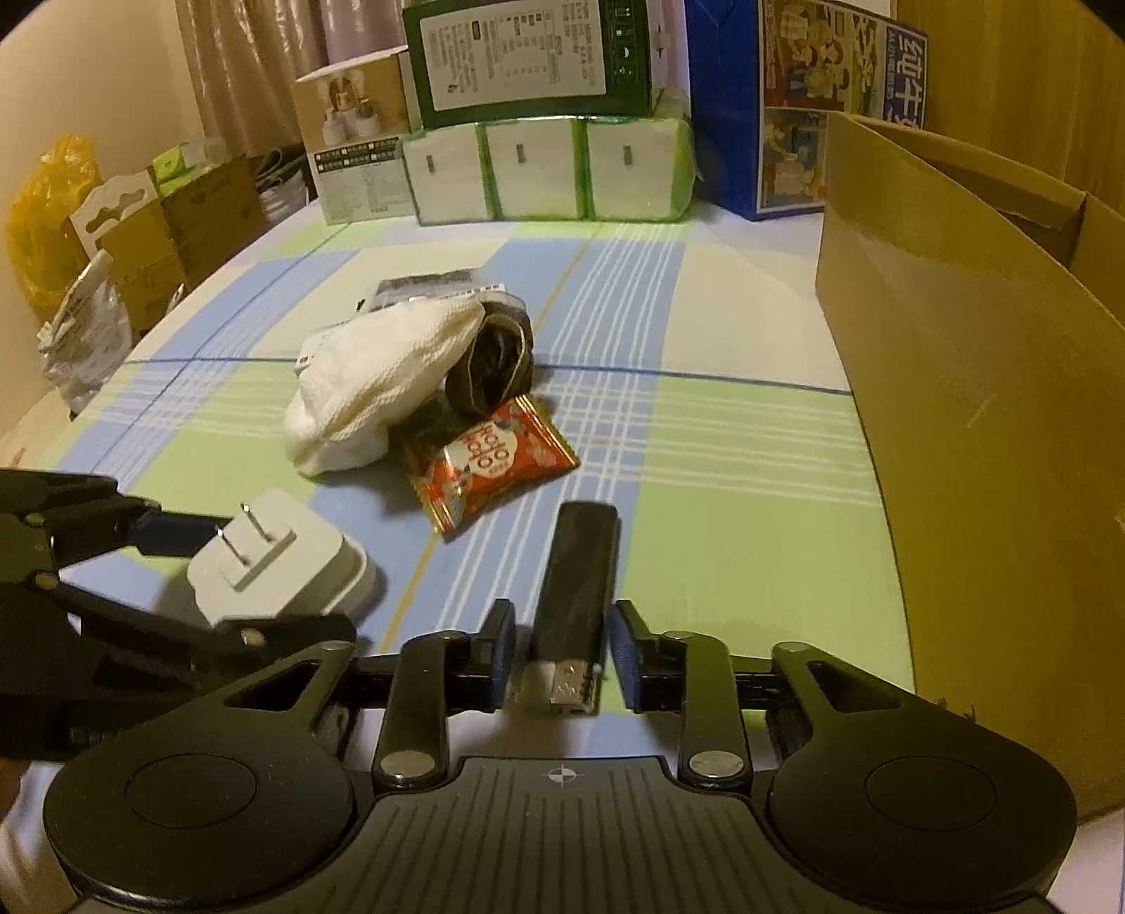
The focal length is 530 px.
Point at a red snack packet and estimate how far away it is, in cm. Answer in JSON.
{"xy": [517, 446], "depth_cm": 21.9}
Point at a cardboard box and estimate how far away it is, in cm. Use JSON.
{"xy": [970, 290], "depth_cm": 11.2}
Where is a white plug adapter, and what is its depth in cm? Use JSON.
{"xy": [279, 560], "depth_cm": 16.8}
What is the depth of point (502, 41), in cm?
31.0
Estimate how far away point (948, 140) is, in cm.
20.2
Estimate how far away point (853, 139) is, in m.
0.195
